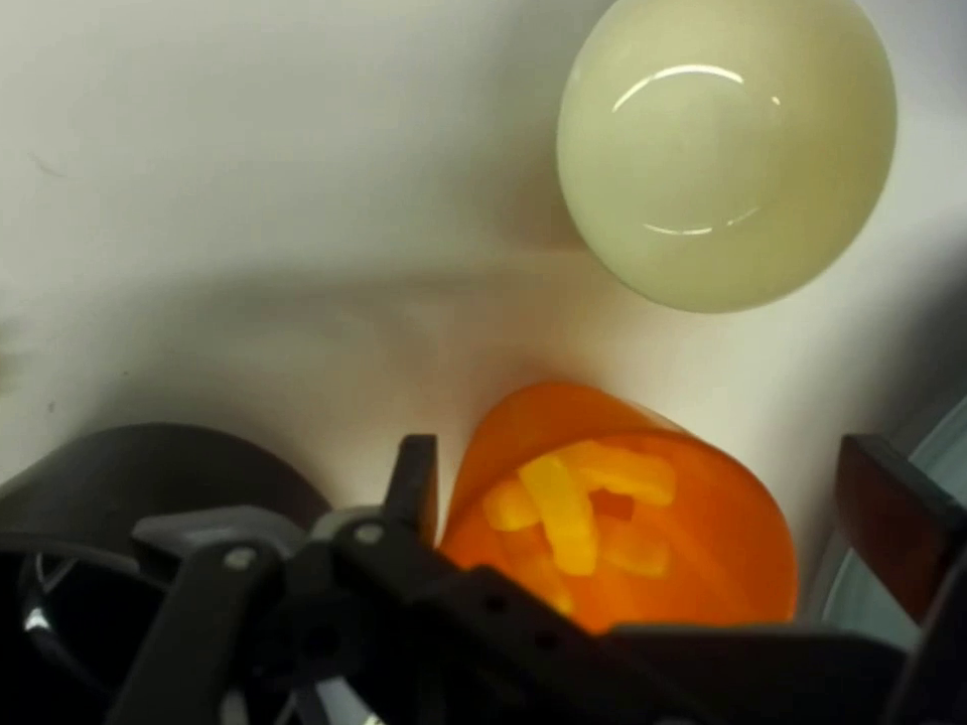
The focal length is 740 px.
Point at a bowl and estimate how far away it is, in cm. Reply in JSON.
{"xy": [728, 161], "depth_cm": 19.2}
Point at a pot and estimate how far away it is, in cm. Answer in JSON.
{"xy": [143, 478], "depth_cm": 17.1}
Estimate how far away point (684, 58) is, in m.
0.183
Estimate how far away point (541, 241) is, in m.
0.210
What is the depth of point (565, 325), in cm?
21.8
